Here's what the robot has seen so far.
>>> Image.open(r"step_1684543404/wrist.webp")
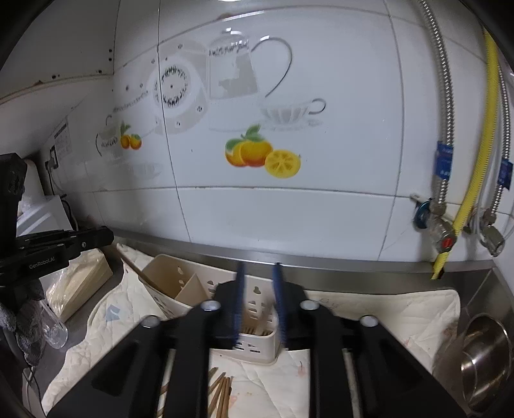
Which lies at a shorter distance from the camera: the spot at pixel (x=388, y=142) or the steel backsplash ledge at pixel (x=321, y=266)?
spot at pixel (x=388, y=142)
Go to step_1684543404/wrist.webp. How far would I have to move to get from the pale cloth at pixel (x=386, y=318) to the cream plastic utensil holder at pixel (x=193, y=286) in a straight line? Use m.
0.321
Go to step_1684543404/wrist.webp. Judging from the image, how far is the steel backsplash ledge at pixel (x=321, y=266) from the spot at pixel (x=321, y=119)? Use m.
0.201
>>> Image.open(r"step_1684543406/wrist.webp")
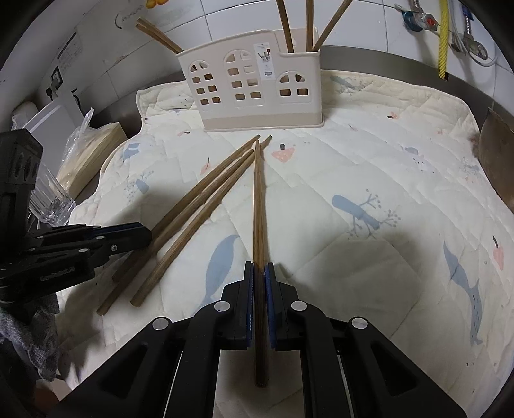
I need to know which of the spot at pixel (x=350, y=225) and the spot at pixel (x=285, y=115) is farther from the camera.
spot at pixel (x=285, y=115)
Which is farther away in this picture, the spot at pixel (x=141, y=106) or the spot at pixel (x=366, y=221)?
spot at pixel (x=141, y=106)
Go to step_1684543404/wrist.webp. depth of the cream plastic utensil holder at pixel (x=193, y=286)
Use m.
0.262
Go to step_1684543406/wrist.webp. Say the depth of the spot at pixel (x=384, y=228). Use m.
0.130
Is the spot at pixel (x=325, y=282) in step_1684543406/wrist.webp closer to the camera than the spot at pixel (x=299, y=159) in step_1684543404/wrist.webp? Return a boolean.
True
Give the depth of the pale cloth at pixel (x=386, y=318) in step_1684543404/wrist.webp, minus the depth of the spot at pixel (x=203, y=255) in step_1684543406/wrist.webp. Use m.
0.106
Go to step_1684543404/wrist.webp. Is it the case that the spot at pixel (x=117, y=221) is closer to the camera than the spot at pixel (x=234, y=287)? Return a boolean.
False
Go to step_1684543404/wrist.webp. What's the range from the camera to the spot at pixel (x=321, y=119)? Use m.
0.201
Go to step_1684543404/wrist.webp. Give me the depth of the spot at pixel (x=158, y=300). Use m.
0.233
